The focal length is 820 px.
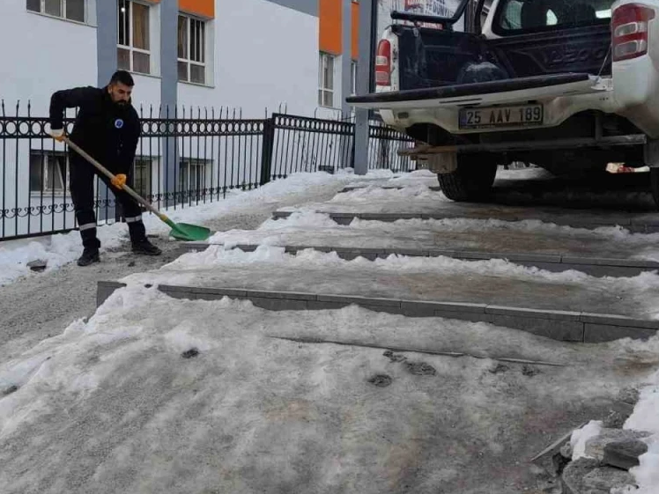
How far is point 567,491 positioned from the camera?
2778 millimetres

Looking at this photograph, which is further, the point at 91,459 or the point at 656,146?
the point at 656,146

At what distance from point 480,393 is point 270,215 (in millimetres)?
5288

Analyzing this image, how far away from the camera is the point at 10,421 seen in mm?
3609

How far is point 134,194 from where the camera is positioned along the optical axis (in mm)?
6947

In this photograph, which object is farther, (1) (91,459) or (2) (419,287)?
(2) (419,287)

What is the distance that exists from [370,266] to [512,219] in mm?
1759

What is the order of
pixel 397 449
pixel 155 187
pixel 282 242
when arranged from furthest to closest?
pixel 155 187
pixel 282 242
pixel 397 449

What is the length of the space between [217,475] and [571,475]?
128cm

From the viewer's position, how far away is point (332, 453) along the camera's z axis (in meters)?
3.21

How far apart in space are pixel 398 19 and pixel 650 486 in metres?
5.22

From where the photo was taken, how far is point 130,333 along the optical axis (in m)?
4.35

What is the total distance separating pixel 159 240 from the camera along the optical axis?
25.3ft

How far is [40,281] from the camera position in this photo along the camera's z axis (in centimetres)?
647

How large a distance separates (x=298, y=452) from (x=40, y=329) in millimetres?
2570

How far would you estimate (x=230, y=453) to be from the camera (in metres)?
3.28

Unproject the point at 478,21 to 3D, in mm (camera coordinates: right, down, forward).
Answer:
(1373, -2088, 7657)

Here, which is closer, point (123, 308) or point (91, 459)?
point (91, 459)

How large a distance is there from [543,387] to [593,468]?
76cm

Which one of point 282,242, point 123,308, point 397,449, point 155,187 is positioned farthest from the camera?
point 155,187

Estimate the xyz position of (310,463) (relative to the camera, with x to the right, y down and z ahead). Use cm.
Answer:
(-8, 83, 316)

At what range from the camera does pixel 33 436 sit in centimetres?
348

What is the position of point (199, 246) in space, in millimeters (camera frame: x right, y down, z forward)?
(-1031, -6, 6419)
